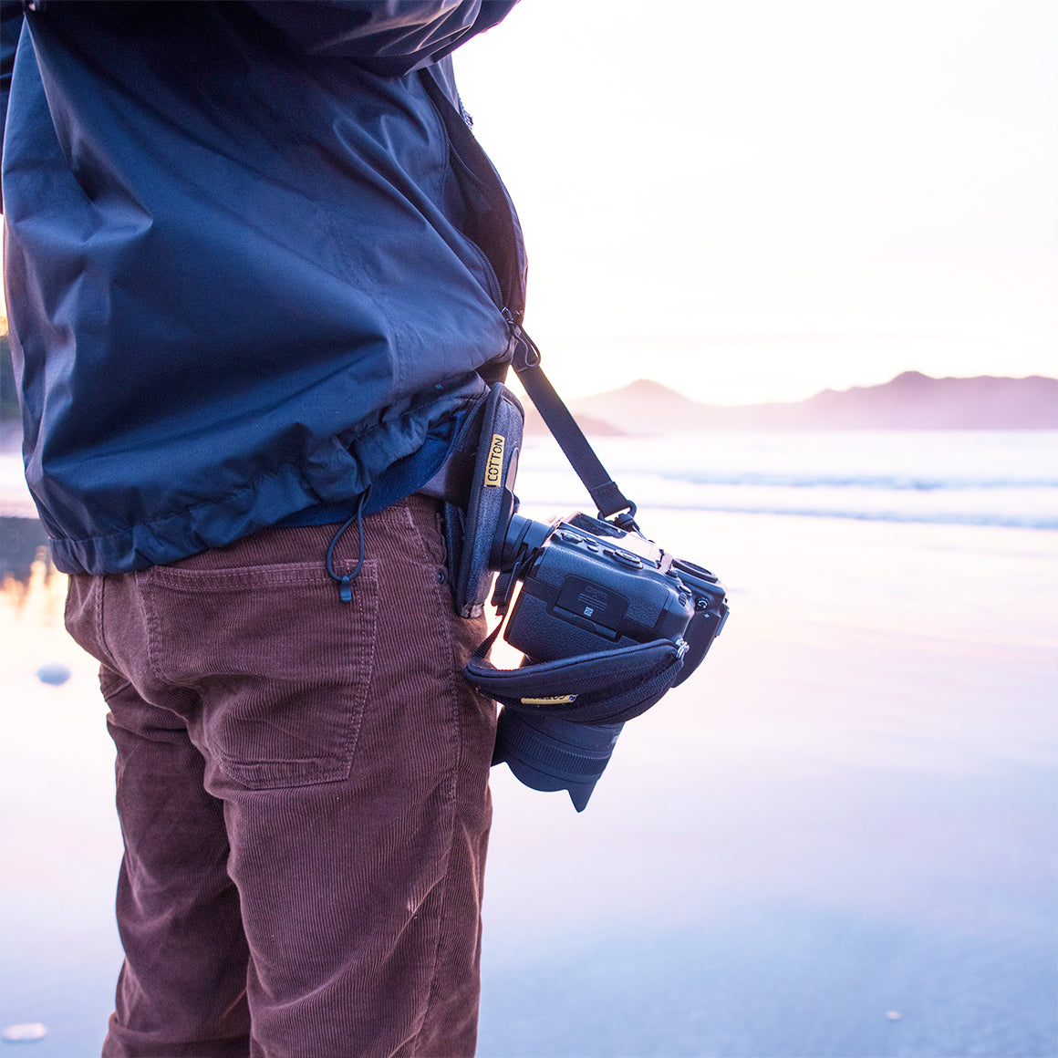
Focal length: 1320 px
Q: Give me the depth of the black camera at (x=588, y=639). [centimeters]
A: About 90.7 centimeters.
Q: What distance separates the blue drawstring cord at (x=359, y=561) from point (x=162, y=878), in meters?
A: Roughly 0.335 meters.
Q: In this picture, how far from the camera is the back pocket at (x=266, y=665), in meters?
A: Roughly 0.819 meters from the viewpoint.
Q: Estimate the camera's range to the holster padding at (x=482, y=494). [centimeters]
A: The camera is 88.1 centimeters from the holster padding at (x=482, y=494).
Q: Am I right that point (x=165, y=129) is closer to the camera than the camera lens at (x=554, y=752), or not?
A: Yep.
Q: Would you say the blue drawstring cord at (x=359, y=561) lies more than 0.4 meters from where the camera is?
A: Yep.
